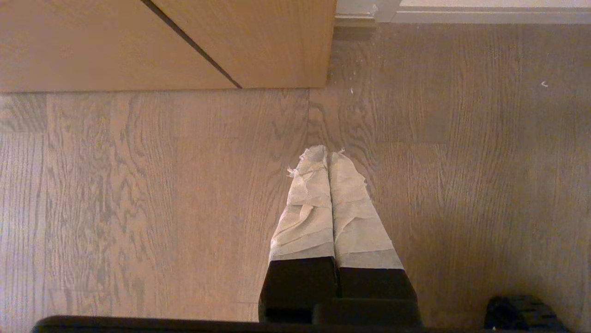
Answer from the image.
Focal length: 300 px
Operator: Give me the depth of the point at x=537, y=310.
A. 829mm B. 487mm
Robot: B
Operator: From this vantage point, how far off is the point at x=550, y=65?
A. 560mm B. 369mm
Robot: A
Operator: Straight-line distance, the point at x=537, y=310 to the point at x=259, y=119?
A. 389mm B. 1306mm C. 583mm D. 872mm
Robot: C
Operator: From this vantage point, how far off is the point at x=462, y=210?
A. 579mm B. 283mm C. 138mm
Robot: A
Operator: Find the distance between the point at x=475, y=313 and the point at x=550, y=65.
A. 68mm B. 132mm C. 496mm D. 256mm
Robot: C
